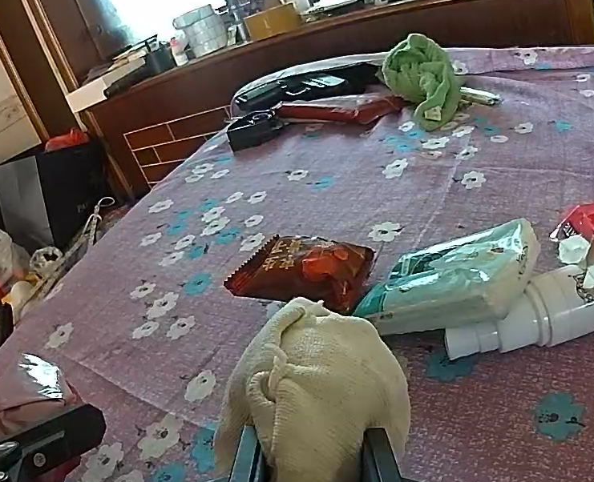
Operator: Find the depth of the spot at pixel x=87, y=232. A rough figure will do.
Robot: around 119 centimetres
Operator: Find the depth of the spot at pixel x=272, y=155. A rough figure will do.
Robot: around 51 centimetres
Operator: Find the depth of the spot at pixel x=439, y=166. A rough figure will do.
Robot: around 36 centimetres
Operator: Find the depth of the spot at pixel x=198, y=117. A rough figure will do.
Robot: around 108 centimetres
Operator: Find the depth of the spot at pixel x=583, y=331. A rough figure will do.
Robot: around 17 centimetres
Operator: Find the depth of the spot at pixel x=377, y=27. A rough figure will do.
Robot: around 80 centimetres
Operator: What's the depth to the spot at pixel x=522, y=457? A rough figure will do.
Robot: around 15 centimetres
